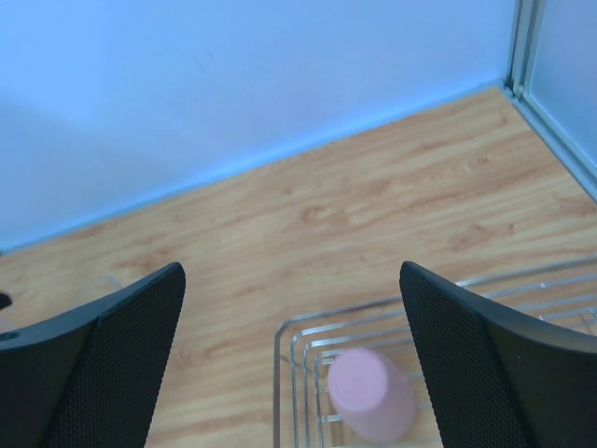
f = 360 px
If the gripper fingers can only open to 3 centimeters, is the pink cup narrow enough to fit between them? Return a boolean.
false
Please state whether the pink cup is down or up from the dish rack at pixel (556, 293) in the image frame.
down
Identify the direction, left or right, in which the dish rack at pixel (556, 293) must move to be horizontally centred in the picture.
left
